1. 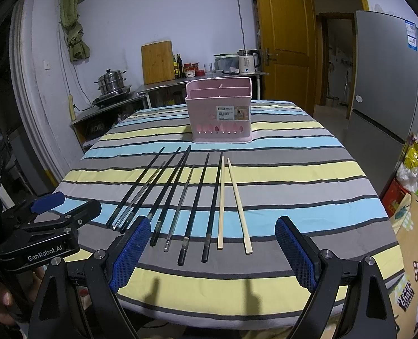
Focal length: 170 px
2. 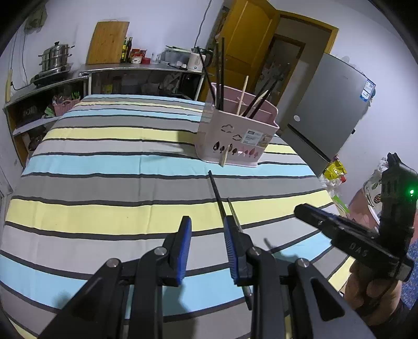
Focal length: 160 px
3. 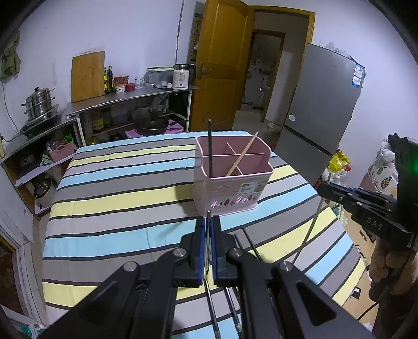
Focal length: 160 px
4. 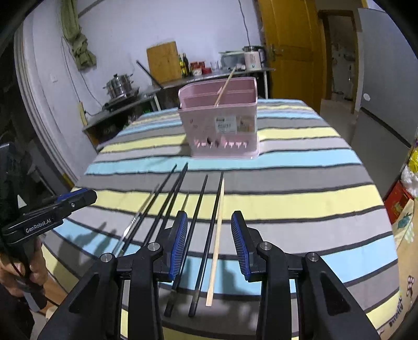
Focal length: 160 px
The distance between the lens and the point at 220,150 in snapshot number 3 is 33.9 centimetres.
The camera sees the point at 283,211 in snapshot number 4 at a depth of 20.8 centimetres.
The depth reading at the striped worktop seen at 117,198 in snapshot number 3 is 32.9 centimetres.
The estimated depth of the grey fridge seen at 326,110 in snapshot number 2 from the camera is 88.0 centimetres.
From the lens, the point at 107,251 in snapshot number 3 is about 23.5 centimetres away.
